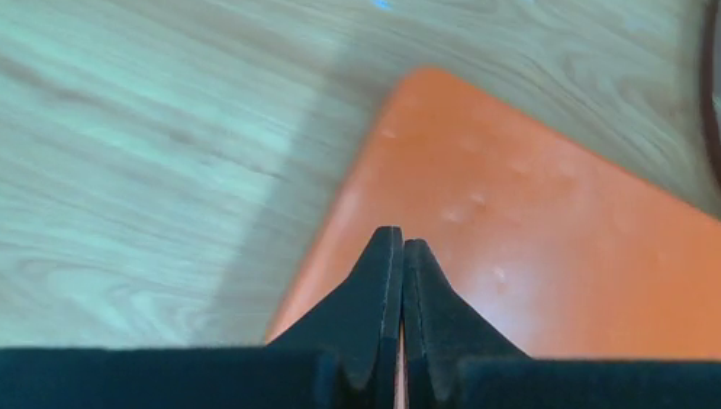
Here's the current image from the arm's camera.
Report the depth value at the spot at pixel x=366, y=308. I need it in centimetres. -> around 9.9 cm
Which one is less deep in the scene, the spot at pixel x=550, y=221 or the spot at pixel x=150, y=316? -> the spot at pixel x=550, y=221
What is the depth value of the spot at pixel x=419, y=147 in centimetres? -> around 26.3 cm
